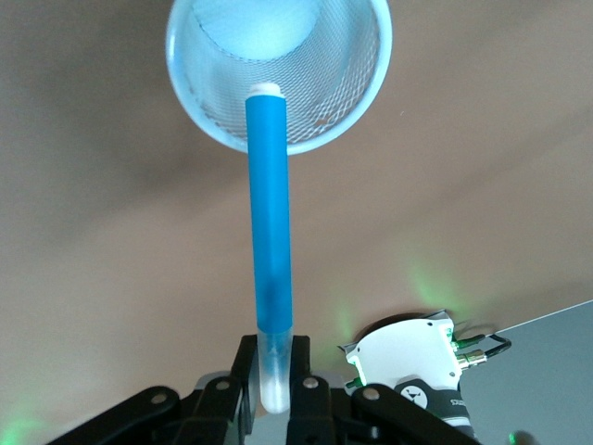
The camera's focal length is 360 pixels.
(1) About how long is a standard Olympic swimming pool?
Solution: 50 metres
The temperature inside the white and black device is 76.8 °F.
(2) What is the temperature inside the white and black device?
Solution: 76.8 °F
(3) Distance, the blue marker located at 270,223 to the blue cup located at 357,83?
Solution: about 0.084 m
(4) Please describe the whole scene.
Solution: A black gripper holds a blue marker with a clear end, and its other end is in front of a round, light blue mesh cup. The background is a plain beige surface with faint patches of green light. At the lower right there is a white and black device with cables and green lights, next to a grey area.
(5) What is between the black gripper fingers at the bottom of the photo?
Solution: A blue marker
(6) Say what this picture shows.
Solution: A robot gripper is holding a blue marker near a light blue mesh cup, with a white and black device at the lower right.
